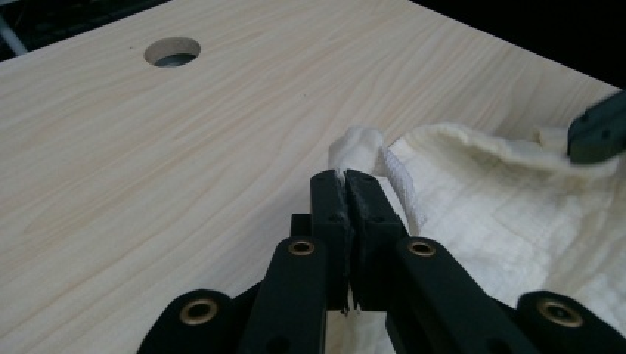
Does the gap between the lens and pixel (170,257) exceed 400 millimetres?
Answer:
No
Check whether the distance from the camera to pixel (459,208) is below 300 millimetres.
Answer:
Yes
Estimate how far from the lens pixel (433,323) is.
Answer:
It's 56 millimetres away.
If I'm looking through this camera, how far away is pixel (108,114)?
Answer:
Around 240 millimetres.
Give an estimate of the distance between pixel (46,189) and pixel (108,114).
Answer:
Best guess: 70 millimetres.
